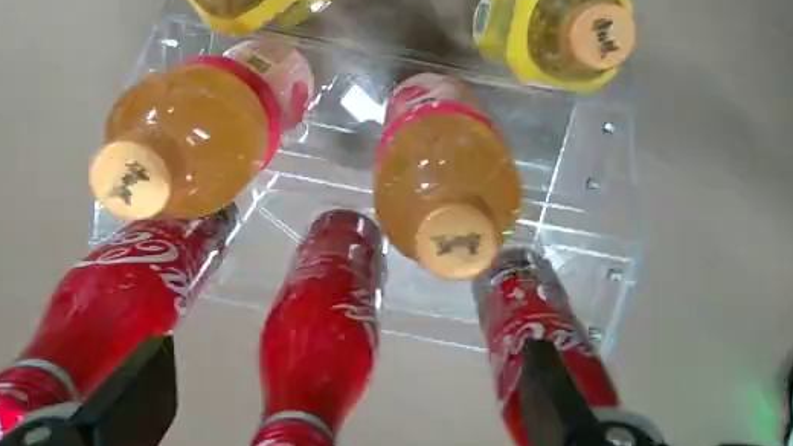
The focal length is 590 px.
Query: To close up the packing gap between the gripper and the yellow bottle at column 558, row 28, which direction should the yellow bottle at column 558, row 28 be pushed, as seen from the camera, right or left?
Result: left
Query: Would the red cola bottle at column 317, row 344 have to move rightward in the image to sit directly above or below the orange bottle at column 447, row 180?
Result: yes
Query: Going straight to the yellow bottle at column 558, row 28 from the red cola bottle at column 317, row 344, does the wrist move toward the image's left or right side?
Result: right
